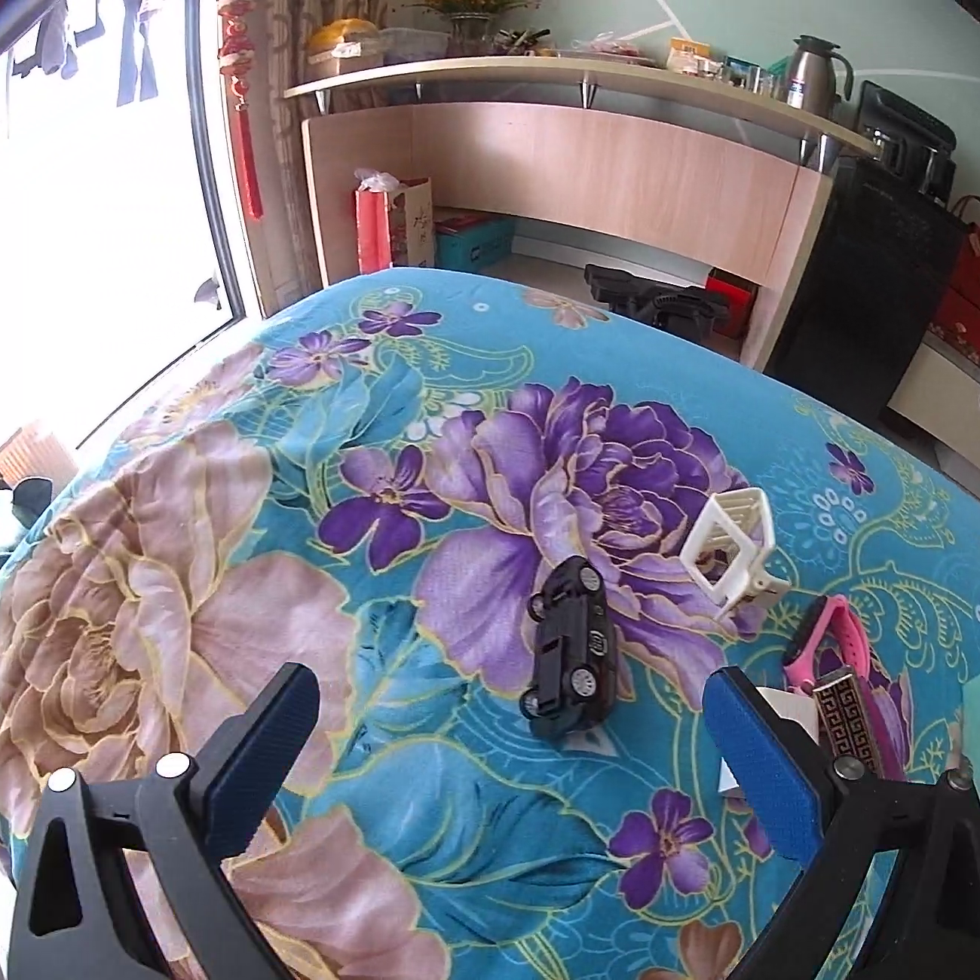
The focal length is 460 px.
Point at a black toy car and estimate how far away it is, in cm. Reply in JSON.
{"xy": [571, 649], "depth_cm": 16.2}
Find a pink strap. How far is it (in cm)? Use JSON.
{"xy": [828, 641], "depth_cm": 19.4}
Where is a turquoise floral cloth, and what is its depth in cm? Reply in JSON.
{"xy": [424, 830], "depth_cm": 13.9}
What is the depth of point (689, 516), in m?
0.236
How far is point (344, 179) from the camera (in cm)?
96.2
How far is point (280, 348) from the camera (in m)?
0.304
